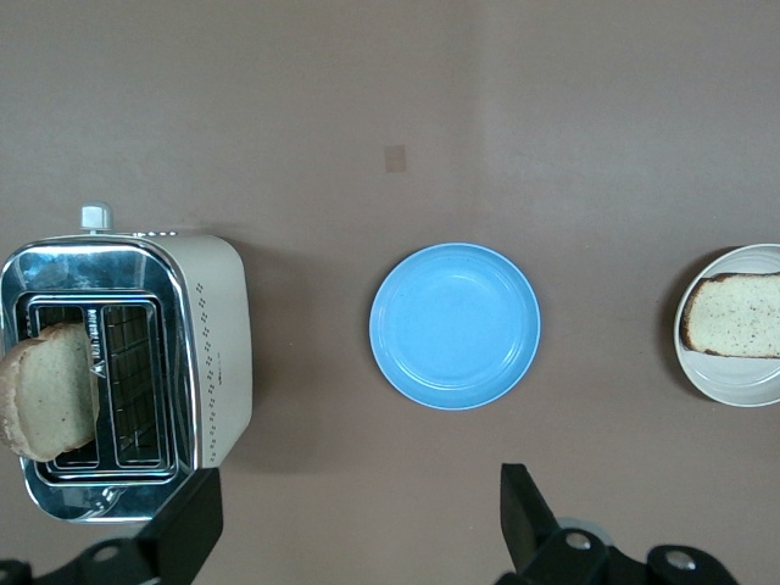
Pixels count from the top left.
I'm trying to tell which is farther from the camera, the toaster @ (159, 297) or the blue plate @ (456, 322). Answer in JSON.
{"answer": "blue plate"}

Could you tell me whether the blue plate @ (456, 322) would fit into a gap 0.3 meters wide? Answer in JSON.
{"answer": true}

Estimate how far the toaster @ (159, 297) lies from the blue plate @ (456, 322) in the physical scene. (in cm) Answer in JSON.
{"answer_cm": 32.4}

